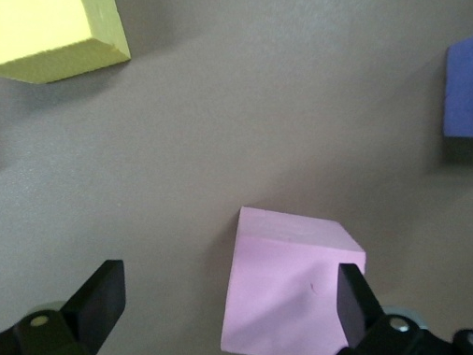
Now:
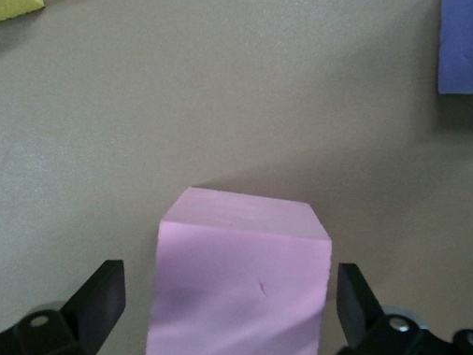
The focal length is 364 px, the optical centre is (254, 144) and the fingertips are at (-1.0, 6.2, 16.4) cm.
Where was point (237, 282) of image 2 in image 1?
[294, 283]
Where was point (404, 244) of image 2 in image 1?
[414, 256]
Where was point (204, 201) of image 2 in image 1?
[260, 219]
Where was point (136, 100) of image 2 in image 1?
[202, 135]
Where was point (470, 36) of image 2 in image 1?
[469, 95]
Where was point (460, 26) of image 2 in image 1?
[461, 86]
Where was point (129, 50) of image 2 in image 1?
[197, 95]
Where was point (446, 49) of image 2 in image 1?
[450, 102]
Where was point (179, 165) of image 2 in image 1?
[233, 188]
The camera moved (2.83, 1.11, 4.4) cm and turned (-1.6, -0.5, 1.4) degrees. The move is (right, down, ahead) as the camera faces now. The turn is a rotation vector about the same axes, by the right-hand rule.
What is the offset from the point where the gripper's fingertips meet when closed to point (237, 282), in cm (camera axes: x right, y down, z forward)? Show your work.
Match in image 1: (294, 283)
Lens distortion: small
With the camera's turn undone = (294, 283) rotated by (1.6, 0.5, -1.4) degrees = (300, 271)
Disparity in x = 300 - 237 = 63 px
Pixels from centre = 300 - 254 = 46 px
Depth = (focal length · move right - pixels from centre · move ahead) / disparity = (364 · 2.83 - 46 · 4.4) / 63 = (1030.12 - 202.4) / 63 = 827.72 / 63 = 13.1 cm
Right of the camera = (x - centre x) · depth / focal length = (237 - 254) · 13.1 / 364 = -0.6 cm
Down from the camera = (y - centre y) · depth / focal length = (282 - 144) · 13.1 / 364 = 5.0 cm
Offset = (right, down, depth) - fingertips = (-0.6, 5.0, 13.1) - (-1.0, 6.2, 16.4) = (0.4, -1.2, -3.3) cm
Between the fingers? maybe
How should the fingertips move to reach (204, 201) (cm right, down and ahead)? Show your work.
Match in image 1: (260, 219)
Lens distortion: small
With the camera's turn undone = (260, 219) rotated by (1.6, 0.5, -1.4) degrees = (265, 208)
Disparity in x = 265 - 204 = 61 px
Pixels from centre = 265 - 254 = 11 px
Depth = (focal length · move right - pixels from centre · move ahead) / disparity = (364 · 2.83 - 11 · 4.4) / 61 = (1030.12 - 48.4) / 61 = 981.72 / 61 = 16.1 cm
Right of the camera = (x - centre x) · depth / focal length = (204 - 254) · 16.1 / 364 = -2.2 cm
Down from the camera = (y - centre y) · depth / focal length = (201 - 144) · 16.1 / 364 = 2.5 cm
Offset = (right, down, depth) - fingertips = (-2.2, 2.5, 16.1) - (-1.0, 6.2, 16.4) = (-1.2, -3.7, -0.3) cm
Between the fingers? no
